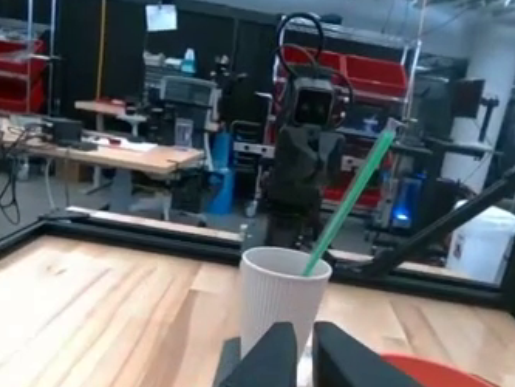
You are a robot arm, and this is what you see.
1. How far does the hand need to go straight ahead to be even with the white paper cup at 280,294? (Unit: millimeters) Number only.
308
